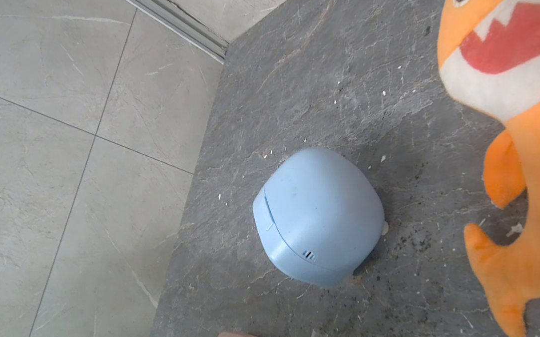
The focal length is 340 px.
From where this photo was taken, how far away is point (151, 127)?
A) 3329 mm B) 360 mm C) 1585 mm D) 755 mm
D)
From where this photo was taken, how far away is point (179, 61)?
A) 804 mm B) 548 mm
A)
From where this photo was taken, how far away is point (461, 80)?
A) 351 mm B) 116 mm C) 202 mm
C)
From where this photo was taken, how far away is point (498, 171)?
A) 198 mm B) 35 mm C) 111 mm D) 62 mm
A)
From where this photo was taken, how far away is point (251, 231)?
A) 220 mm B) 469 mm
B)
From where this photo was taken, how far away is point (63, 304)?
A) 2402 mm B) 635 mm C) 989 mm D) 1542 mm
B)
